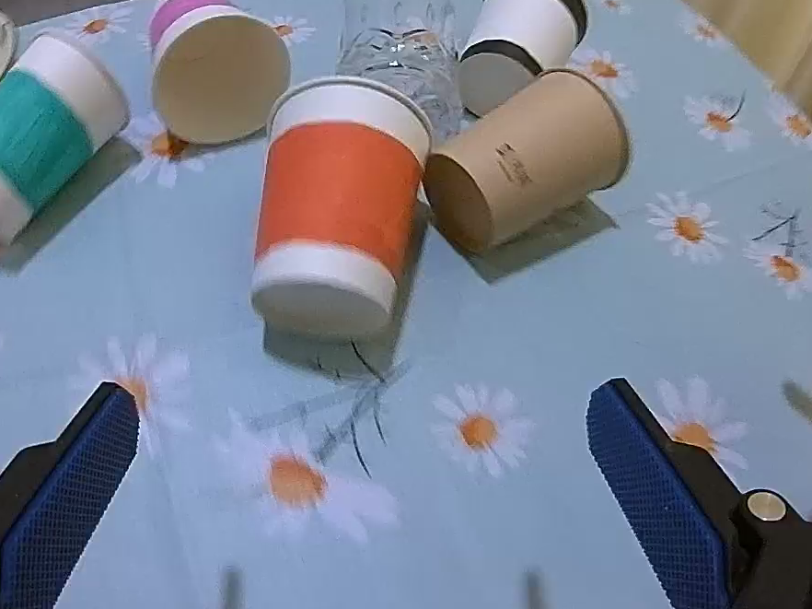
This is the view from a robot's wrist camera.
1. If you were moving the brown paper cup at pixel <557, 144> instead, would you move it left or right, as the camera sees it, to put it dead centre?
left
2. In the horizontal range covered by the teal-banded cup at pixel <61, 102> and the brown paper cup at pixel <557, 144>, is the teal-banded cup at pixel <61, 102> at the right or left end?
left
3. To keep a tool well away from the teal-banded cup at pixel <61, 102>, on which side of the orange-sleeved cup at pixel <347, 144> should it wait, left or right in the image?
right
